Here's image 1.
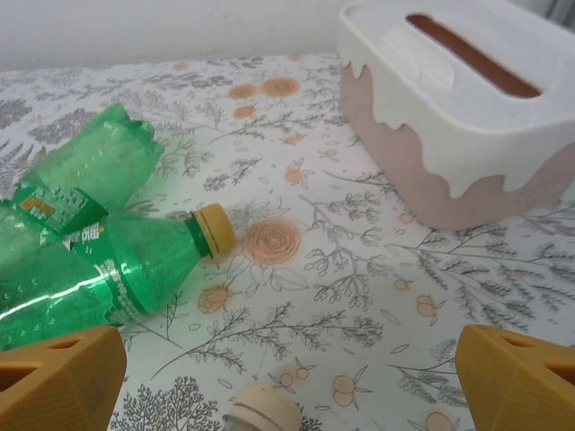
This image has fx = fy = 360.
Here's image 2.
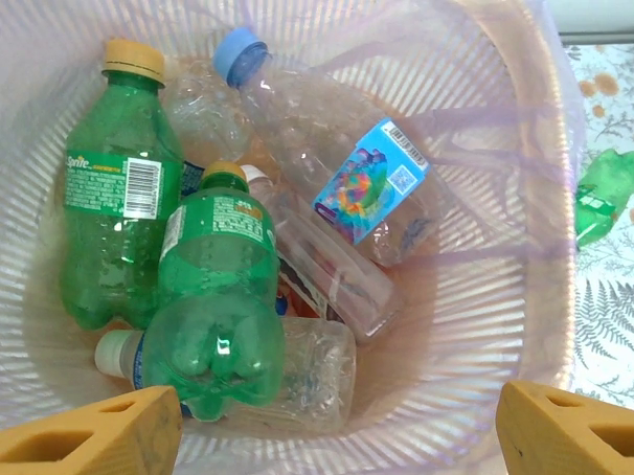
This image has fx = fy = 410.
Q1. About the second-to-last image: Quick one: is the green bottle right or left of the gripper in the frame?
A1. left

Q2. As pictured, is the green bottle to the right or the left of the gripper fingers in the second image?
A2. left

